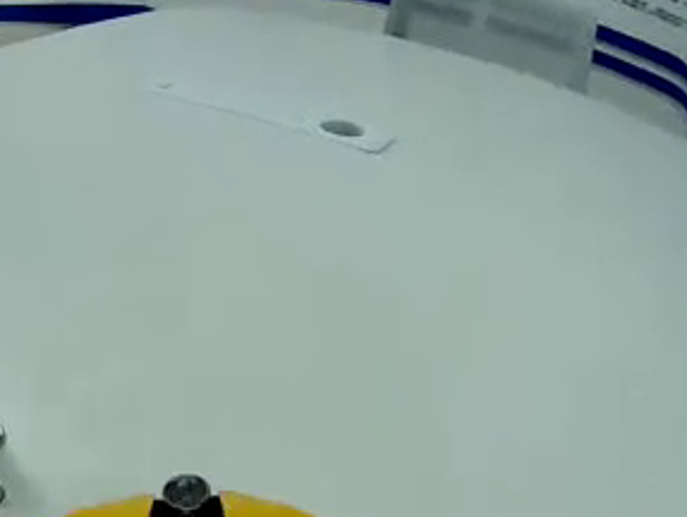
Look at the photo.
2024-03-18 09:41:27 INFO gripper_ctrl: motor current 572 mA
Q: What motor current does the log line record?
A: 572 mA
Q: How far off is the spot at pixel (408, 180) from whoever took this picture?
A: 15.4 inches.
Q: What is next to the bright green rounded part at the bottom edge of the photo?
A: The rounded part is yellow, not green; a black piece with a metal fastener is there.
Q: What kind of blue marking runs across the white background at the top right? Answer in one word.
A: Stripes
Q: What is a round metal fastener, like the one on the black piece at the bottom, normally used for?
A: It is normally used to hold parts together.
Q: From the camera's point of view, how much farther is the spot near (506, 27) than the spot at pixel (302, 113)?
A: 15.3 inches.
